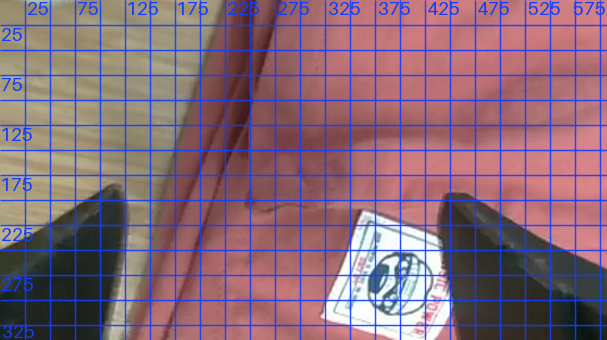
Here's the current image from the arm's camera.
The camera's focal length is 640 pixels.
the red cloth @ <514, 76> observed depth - 23.9 cm
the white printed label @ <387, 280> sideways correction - Right 3.3 cm
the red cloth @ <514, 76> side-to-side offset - Right 8.3 cm
